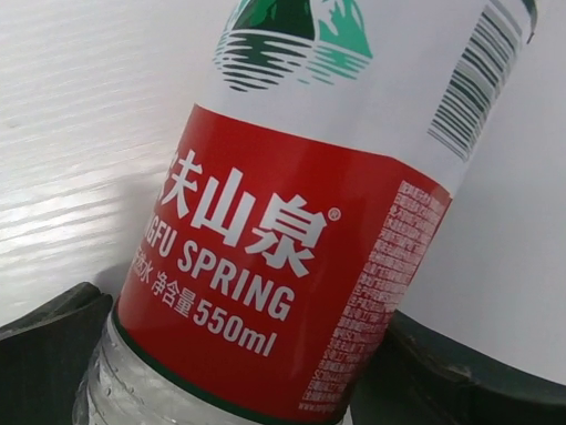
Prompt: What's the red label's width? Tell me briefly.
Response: The physical width of the red label comes out to 5.4 cm.

